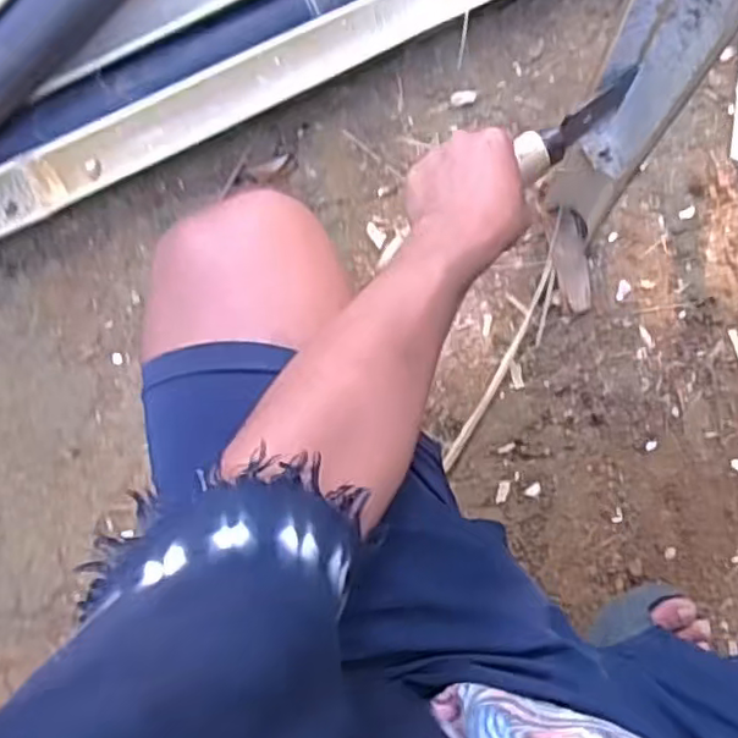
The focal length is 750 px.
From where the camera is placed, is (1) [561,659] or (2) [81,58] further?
(2) [81,58]

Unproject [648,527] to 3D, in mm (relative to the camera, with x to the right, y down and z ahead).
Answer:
(299, 169, 774)

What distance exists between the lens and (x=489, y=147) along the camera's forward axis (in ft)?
1.651

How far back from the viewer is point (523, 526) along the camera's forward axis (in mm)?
786

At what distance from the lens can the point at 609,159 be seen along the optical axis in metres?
0.625

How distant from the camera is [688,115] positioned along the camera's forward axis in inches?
31.22

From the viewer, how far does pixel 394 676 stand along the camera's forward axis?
0.444 metres

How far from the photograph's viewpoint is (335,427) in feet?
1.191

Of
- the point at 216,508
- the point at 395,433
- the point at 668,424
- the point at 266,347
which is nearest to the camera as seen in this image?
the point at 216,508

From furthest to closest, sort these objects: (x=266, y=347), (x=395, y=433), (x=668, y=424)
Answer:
(x=668, y=424)
(x=266, y=347)
(x=395, y=433)

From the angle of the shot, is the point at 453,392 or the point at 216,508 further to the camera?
the point at 453,392

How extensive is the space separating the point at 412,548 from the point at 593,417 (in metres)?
0.379

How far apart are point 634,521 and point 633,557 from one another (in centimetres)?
3.8

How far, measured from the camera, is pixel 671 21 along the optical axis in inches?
18.69

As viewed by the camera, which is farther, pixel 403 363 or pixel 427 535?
pixel 427 535

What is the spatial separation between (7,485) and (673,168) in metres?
0.782

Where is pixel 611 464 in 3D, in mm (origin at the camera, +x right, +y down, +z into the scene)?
(261, 102, 778)

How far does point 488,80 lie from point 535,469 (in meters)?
0.431

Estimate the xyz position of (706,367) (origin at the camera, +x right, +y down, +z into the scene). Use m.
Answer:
(0.367, -0.001, 0.769)

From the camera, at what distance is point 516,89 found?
2.628 feet

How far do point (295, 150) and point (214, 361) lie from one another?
44.9 cm

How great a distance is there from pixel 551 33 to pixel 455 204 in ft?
1.436

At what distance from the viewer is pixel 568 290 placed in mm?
775
